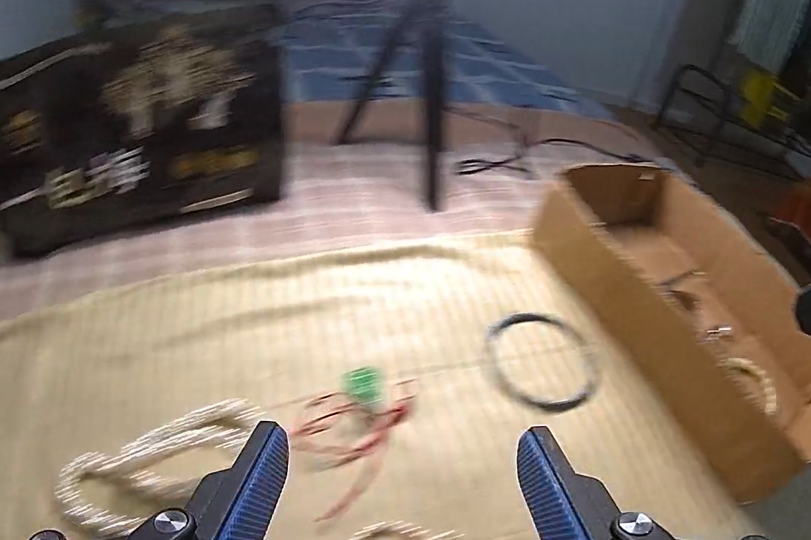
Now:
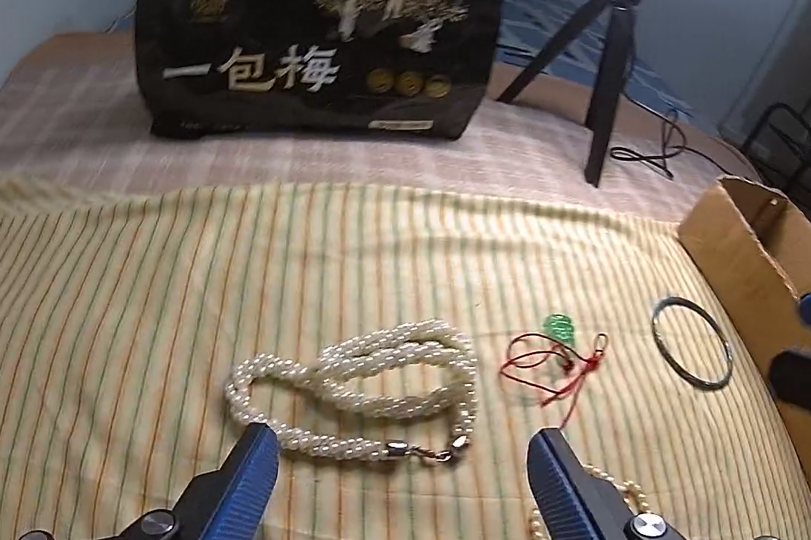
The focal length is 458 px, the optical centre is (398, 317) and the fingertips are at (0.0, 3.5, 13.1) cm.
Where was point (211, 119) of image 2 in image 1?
[50, 236]
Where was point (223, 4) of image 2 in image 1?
[35, 130]
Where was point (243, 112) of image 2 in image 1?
[76, 223]
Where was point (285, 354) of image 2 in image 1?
[103, 451]
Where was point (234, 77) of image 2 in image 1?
[55, 197]
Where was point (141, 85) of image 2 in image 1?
out of view
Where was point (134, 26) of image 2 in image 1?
out of view
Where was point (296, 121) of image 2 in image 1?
[123, 221]
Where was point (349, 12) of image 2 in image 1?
[138, 111]
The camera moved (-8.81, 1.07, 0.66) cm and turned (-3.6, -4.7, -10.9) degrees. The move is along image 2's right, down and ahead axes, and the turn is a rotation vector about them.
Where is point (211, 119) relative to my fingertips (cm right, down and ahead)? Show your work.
In image 1: (50, 236)
Lens distortion: too large to triangulate
Depth by eye ~ 26.1 cm
Right of the camera ~ -12.2 cm
Down from the camera ~ -12.9 cm
From the fingertips = (right, down, depth) - fingertips = (-12.2, -12.9, 26.1) - (0.0, 3.5, 13.1) = (-12.2, -16.4, 13.0) cm
Would closing now pinch that exact spot? no
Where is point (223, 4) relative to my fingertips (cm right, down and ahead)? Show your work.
In image 1: (35, 130)
Lens distortion: too large to triangulate
Depth by eye ~ 20.8 cm
Right of the camera ~ -10.3 cm
Down from the camera ~ -18.4 cm
From the fingertips = (right, down, depth) - fingertips = (-10.3, -18.4, 20.8) - (0.0, 3.5, 13.1) = (-10.3, -21.9, 7.7) cm
Would closing now pinch that exact spot? no
